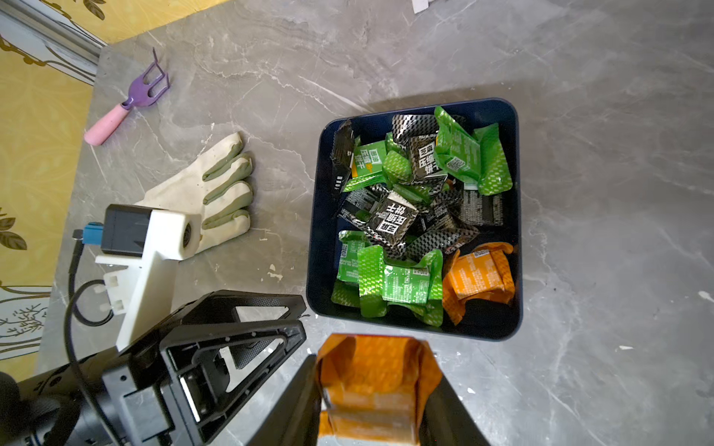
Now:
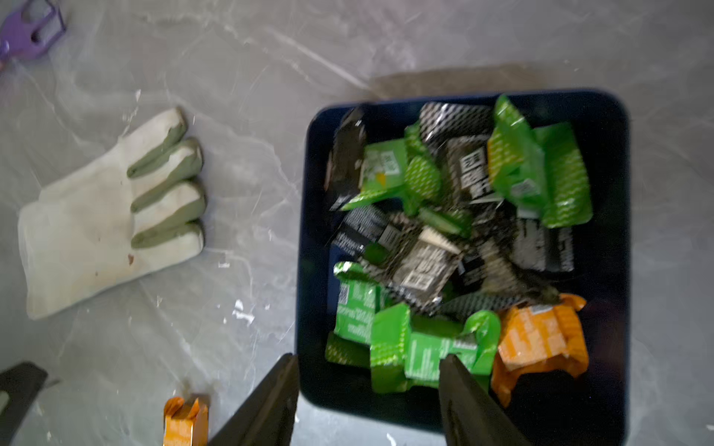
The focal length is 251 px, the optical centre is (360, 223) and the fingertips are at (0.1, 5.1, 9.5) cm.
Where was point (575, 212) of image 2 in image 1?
[501, 183]
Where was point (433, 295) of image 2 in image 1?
[398, 238]
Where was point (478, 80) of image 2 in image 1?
[440, 100]
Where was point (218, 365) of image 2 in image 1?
[256, 313]
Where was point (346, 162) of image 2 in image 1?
[341, 153]
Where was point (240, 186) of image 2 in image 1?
[277, 183]
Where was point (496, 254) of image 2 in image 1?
[445, 213]
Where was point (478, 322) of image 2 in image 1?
[430, 257]
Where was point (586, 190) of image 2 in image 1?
[505, 166]
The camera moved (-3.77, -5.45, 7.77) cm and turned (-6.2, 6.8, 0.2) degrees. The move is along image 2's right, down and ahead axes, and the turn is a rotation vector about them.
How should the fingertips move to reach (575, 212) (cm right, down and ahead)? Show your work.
Match in image 1: (501, 183)
Lens distortion: small
With the camera's turn undone = (501, 183) rotated by (6.2, -6.8, -0.2) degrees = (467, 157)
Shift in x = 467 - 575 = -108 px
Pixels from centre = 467 - 360 = 107 px
Depth = (focal length * move right - pixels from centre * move ahead) / shift = (251 * (-3.77) - 107 * 7.77) / (-108) = (-946.27 - 831.39) / (-108) = -1777.66 / (-108) = 16.5 cm
Right of the camera = (x - centre x) * depth / focal length = (575 - 360) * 16.5 / 251 = 14.1 cm
Down from the camera = (y - centre y) * depth / focal length = (212 - 223) * 16.5 / 251 = -0.7 cm
Offset = (right, down, depth) - fingertips = (14.1, -0.7, 16.5) - (0.1, 5.1, 9.5) = (14.0, -5.8, 7.0) cm
Between the fingers? no
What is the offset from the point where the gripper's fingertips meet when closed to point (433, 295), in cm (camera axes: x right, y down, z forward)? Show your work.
Match in image 1: (398, 238)
Lens distortion: small
With the camera's turn undone = (398, 238) rotated by (6.2, -6.8, -0.2) degrees = (368, 211)
Shift in y = 211 - 295 = -84 px
Pixels from centre = 211 - 223 = -12 px
Depth = (focal length * move down - pixels from centre * move ahead) / shift = (251 * (-5.45) - (-12) * 7.77) / (-84) = (-1367.95 - (-93.24)) / (-84) = -1274.71 / (-84) = 15.2 cm
Right of the camera: about 4.4 cm
Down from the camera: about 4.0 cm
Offset = (right, down, depth) - fingertips = (4.4, 4.0, 15.2) - (0.1, 5.1, 9.5) = (4.3, -1.1, 5.7) cm
Between the fingers? no
